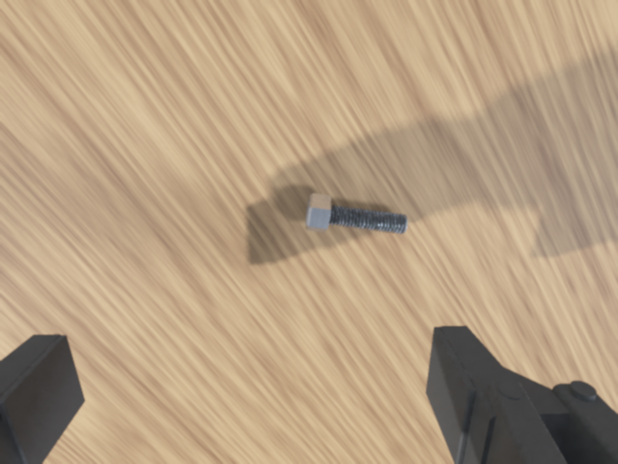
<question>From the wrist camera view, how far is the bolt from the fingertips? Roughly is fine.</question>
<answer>0.06 meters</answer>
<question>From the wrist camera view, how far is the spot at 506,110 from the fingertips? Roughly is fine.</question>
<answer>0.12 meters</answer>
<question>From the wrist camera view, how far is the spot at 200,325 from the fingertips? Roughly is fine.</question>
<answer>0.06 meters</answer>
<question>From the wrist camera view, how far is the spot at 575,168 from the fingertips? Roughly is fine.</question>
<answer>0.14 meters</answer>
